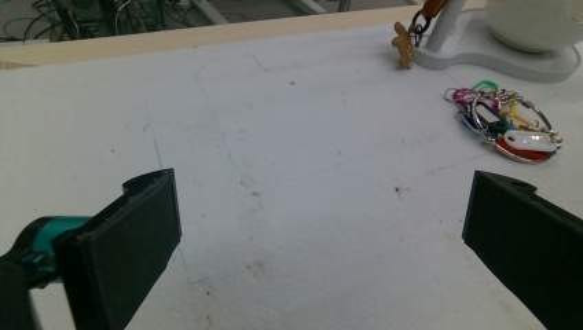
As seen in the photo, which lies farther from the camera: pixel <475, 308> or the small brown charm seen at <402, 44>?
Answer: The small brown charm seen at <402, 44>
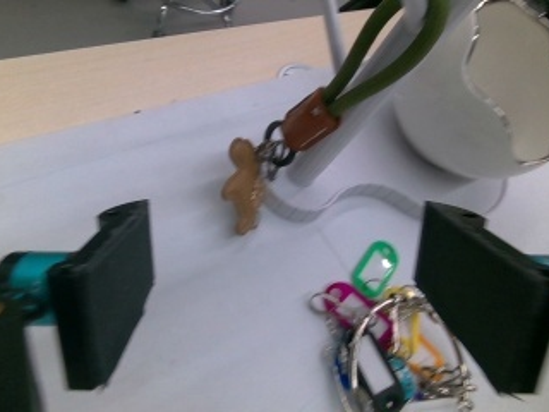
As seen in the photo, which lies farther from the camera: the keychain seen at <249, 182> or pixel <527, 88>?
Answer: Pixel <527, 88>
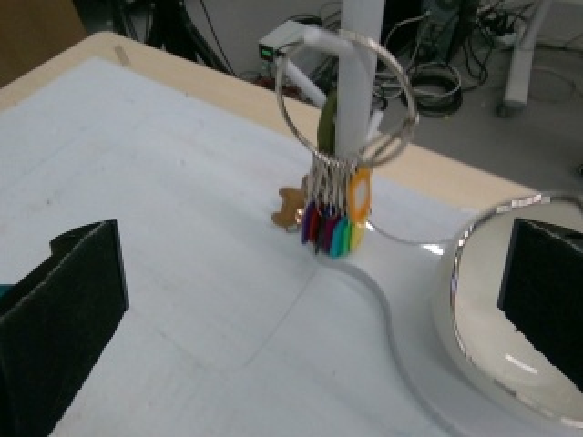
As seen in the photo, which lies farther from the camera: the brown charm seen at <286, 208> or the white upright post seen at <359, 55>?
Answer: The brown charm
